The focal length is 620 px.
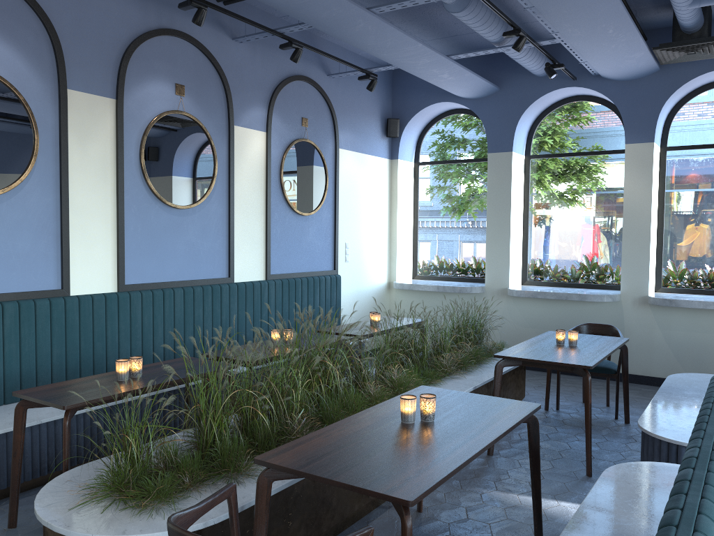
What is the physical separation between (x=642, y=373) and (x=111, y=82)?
20.1 ft

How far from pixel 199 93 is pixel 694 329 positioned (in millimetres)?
5611

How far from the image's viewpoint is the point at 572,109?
25.3 ft

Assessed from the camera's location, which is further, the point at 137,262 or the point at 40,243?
the point at 137,262

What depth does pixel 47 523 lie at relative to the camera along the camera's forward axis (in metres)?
2.46

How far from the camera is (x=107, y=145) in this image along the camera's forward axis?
4.85m

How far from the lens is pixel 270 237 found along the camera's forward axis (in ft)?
21.2

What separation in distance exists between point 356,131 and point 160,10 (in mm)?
3100

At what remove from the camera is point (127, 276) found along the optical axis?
16.6 ft

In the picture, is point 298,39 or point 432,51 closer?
point 432,51

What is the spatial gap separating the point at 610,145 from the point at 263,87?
13.8 feet

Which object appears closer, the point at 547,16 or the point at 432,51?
the point at 547,16

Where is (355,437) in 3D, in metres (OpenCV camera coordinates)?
(-0.01, 0.73, 2.66)

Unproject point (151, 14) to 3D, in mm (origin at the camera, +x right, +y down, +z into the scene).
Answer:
(-1712, -2113, 5155)

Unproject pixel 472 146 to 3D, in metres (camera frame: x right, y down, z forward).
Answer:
(1.57, -1.66, 8.44)

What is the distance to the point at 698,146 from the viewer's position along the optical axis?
6.95 meters

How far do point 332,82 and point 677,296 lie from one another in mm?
4594

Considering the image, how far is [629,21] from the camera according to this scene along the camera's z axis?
5.21m

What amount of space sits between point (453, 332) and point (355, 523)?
8.12ft

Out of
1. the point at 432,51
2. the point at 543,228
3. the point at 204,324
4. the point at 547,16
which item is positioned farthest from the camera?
the point at 543,228

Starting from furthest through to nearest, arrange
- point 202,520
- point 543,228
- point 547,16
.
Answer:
1. point 543,228
2. point 547,16
3. point 202,520

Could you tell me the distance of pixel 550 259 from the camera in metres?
7.92

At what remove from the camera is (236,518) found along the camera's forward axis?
2.25m
